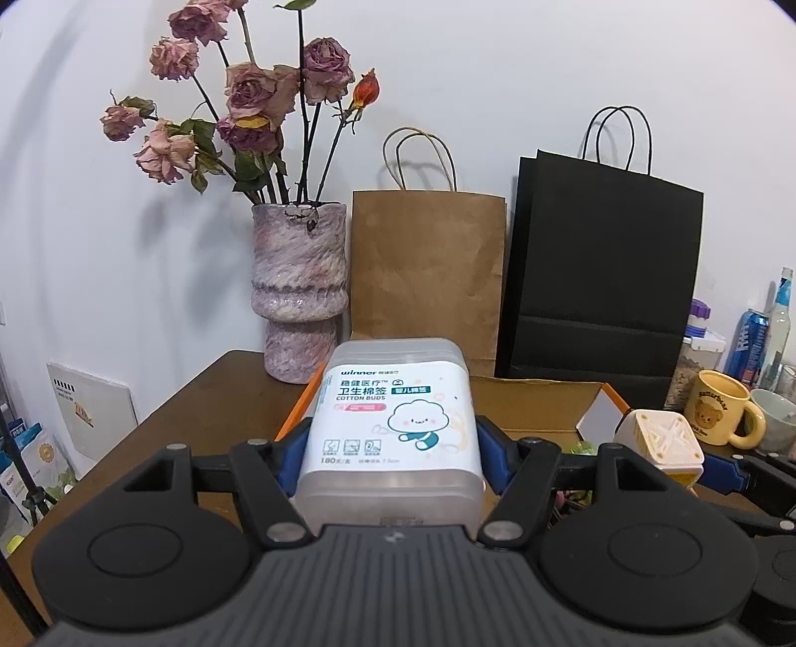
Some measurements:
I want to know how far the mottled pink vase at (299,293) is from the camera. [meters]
0.443 m
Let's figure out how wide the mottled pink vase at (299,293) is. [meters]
0.126 m
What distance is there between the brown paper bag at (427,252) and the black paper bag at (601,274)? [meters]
0.223 m
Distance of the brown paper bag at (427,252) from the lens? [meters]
0.469 m
